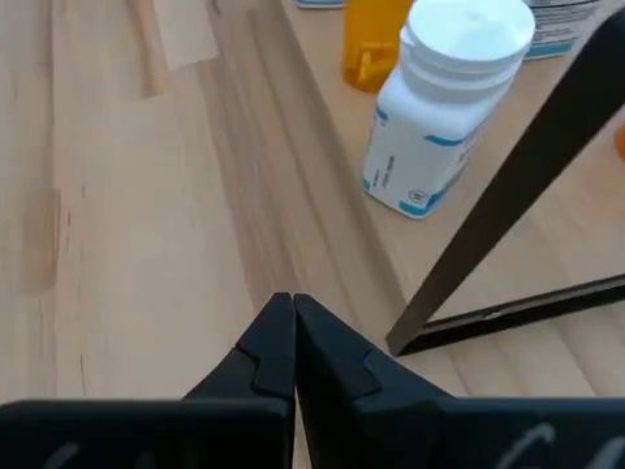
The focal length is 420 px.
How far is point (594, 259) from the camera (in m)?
0.18
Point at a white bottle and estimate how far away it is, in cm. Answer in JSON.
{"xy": [465, 38], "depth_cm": 13.3}
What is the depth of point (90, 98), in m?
0.33
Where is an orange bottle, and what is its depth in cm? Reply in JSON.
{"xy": [361, 63], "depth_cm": 23.2}
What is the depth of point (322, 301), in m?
0.23
